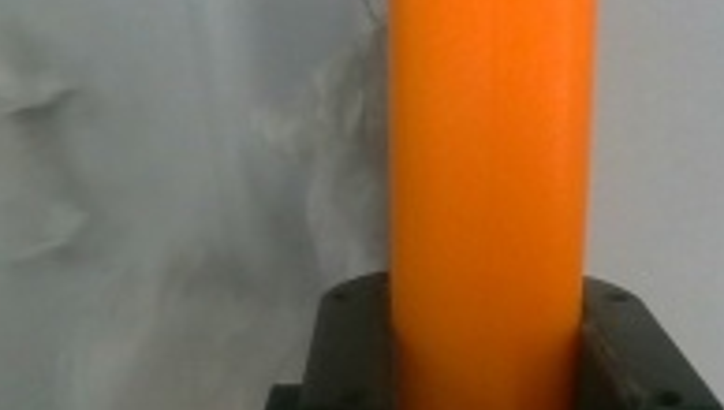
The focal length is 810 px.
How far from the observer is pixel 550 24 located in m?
0.083

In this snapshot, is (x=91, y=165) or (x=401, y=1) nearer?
(x=401, y=1)

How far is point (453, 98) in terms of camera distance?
0.085 metres

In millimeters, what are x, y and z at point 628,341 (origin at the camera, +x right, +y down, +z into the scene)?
(29, 15, 86)

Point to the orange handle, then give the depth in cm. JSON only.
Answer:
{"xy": [490, 225], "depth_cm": 8.5}

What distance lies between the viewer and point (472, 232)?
8.6 cm

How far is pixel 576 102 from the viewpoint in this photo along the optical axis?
8.6cm

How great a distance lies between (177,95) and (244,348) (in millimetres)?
51

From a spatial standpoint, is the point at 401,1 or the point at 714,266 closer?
the point at 401,1

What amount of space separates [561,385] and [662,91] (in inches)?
3.73

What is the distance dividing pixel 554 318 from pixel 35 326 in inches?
4.30

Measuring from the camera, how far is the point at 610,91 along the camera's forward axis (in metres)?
0.164

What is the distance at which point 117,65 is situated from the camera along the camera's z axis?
0.161 meters

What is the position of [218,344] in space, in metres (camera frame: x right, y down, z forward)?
(-0.028, 0.028, 0.158)

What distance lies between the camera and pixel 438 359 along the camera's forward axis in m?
0.088

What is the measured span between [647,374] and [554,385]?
0.044 ft

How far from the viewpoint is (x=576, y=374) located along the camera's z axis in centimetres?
9.0
